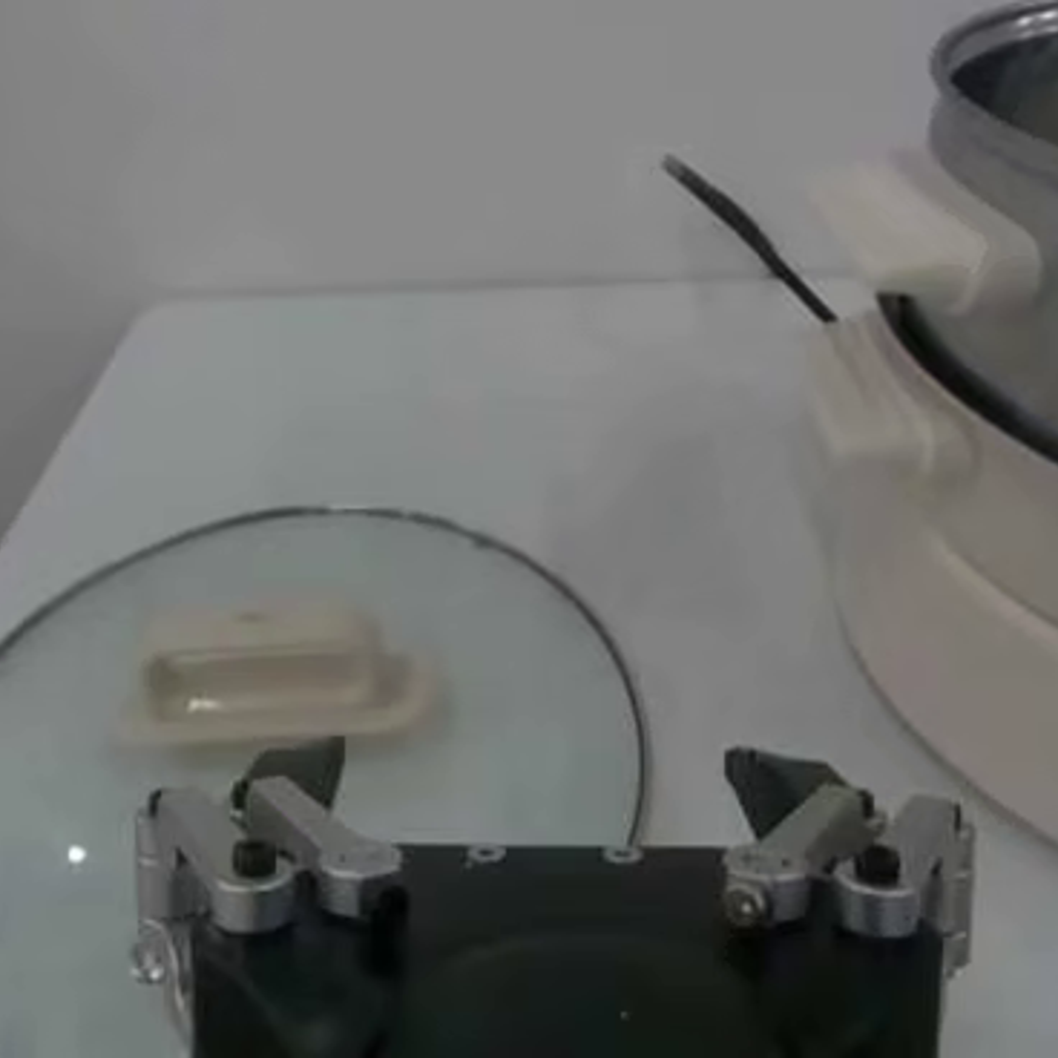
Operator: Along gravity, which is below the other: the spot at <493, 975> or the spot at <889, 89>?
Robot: the spot at <889, 89>
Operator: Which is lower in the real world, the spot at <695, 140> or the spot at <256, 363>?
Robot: the spot at <256, 363>
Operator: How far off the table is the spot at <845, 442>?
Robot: 4.8 inches
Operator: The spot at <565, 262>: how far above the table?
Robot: 0.6 inches
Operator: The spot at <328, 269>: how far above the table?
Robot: 0.7 inches
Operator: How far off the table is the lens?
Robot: 11.7 inches
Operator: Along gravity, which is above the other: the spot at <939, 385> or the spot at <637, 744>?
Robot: the spot at <939, 385>
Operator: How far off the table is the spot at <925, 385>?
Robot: 5.5 inches
